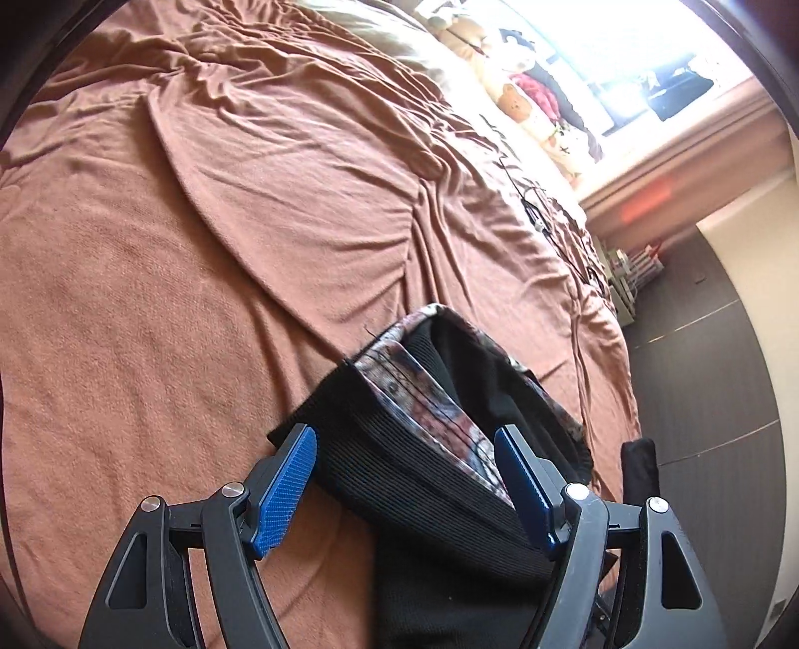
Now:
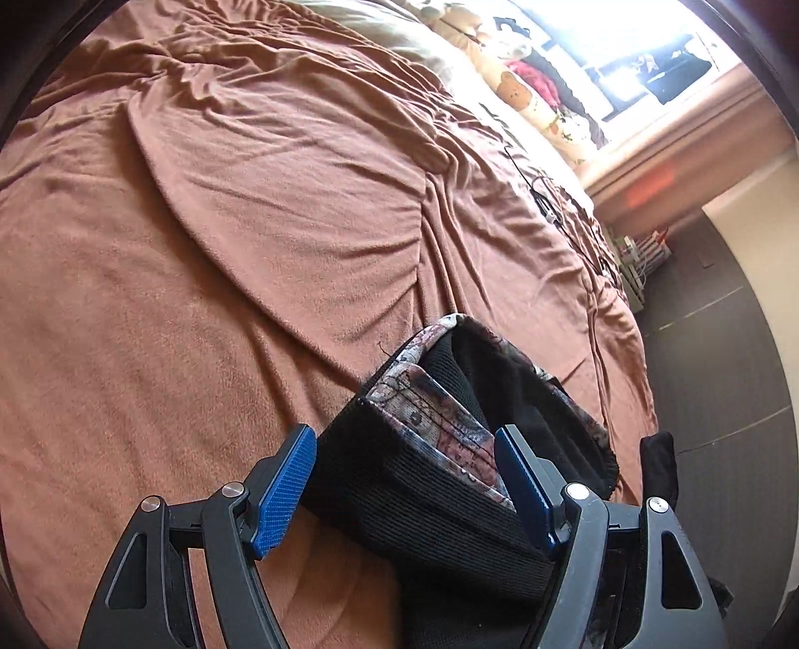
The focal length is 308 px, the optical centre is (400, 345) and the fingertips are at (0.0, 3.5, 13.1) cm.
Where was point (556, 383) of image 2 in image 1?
[531, 376]
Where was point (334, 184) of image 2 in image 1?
[333, 185]
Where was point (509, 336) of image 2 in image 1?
[487, 330]
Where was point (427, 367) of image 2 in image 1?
[406, 346]
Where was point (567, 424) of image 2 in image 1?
[541, 414]
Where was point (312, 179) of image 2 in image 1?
[314, 179]
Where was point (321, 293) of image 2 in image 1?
[316, 279]
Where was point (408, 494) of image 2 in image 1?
[383, 455]
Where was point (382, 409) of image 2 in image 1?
[363, 376]
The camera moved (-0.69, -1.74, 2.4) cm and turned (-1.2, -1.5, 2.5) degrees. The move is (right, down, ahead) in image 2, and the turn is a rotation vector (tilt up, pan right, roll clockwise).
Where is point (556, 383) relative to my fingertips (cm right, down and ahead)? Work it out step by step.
In image 1: (531, 376)
Lens distortion: too large to triangulate
Estimated depth ≈ 27.5 cm
Right of the camera ≈ 15.3 cm
Down from the camera ≈ 3.7 cm
From the fingertips = (right, down, depth) - fingertips = (15.3, 3.7, 27.5) - (0.0, 3.5, 13.1) = (15.3, 0.2, 14.4) cm
Would the fingertips close on that exact spot? no
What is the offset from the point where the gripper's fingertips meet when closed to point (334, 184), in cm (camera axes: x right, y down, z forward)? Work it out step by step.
In image 1: (333, 185)
Lens distortion: too large to triangulate
Estimated depth ≈ 25.9 cm
Right of the camera ≈ -6.3 cm
Down from the camera ≈ -15.3 cm
From the fingertips = (right, down, depth) - fingertips = (-6.3, -15.3, 25.9) - (0.0, 3.5, 13.1) = (-6.3, -18.8, 12.8) cm
Would the fingertips close on that exact spot? no
